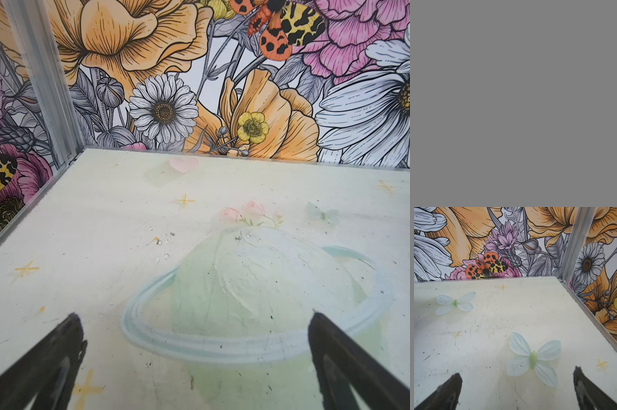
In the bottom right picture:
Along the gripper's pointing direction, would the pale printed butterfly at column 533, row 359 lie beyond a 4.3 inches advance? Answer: nope
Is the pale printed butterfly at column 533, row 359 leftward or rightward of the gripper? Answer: right
